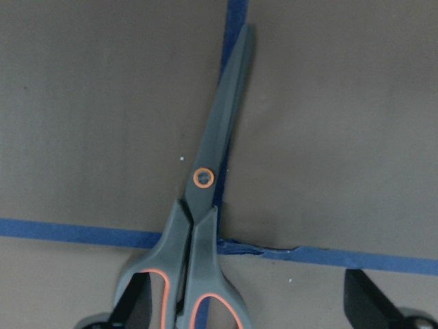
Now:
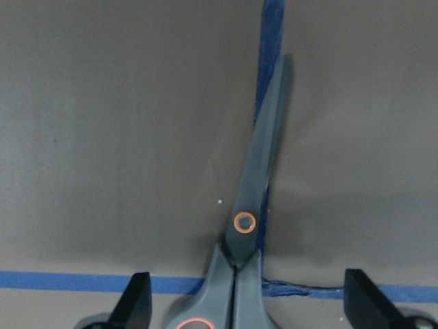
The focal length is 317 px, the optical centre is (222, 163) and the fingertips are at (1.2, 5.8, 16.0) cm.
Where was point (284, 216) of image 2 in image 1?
[241, 176]
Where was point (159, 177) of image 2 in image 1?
[125, 131]
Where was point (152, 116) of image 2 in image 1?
[121, 70]
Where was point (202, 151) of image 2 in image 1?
[167, 108]
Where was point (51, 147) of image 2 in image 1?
[22, 94]
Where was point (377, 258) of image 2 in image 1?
[325, 223]
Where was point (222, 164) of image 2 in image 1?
[185, 121]
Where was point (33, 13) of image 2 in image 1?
out of view
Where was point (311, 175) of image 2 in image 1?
[268, 139]
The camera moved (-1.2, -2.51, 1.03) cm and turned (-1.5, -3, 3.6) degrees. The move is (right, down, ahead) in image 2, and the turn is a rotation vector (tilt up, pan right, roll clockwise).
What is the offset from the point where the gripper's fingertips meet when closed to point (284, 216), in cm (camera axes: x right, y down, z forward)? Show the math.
In image 1: (241, 176)
Lens distortion: small
Corrected for the turn = (241, 176) rotated by (1.5, 3, -3.6) degrees = (258, 166)
Disparity in y = 166 − 216 = -50 px
Pixels from centre = 166 − 163 = 3 px
Depth = (focal length × move down − pixels from centre × move ahead) / disparity = (317 × (-2.51) − 3 × 1.03) / (-50) = (-795.67 − 3.09) / (-50) = -798.76 / (-50) = 16.0 cm
Right of the camera = (x − centre x) × depth / focal length = (284 − 222) × 16.0 / 317 = 3.1 cm
Down from the camera = (y − centre y) × depth / focal length = (216 − 163) × 16.0 / 317 = 2.7 cm
Offset = (right, down, depth) − fingertips = (3.1, 2.7, 16.0) − (1.2, 5.8, 16.0) = (1.9, -3.1, 0.0) cm
Between the fingers? no
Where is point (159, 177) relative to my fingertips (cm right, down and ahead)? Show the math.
In image 1: (125, 131)
Lens distortion: small
Corrected for the turn = (125, 131) rotated by (1.5, 3, -3.6) degrees = (141, 129)
Disparity in y = 129 − 177 = -48 px
Pixels from centre = 129 − 163 = -34 px
Depth = (focal length × move down − pixels from centre × move ahead) / disparity = (317 × (-2.51) − (-34) × 1.03) / (-48) = (-795.67 − (-35.02)) / (-48) = -760.65 / (-48) = 15.8 cm
Right of the camera = (x − centre x) × depth / focal length = (159 − 222) × 15.8 / 317 = -3.1 cm
Down from the camera = (y − centre y) × depth / focal length = (177 − 163) × 15.8 / 317 = 0.7 cm
Offset = (right, down, depth) − fingertips = (-3.1, 0.7, 15.8) − (1.2, 5.8, 16.0) = (-4.3, -5.1, -0.2) cm
Between the fingers? no
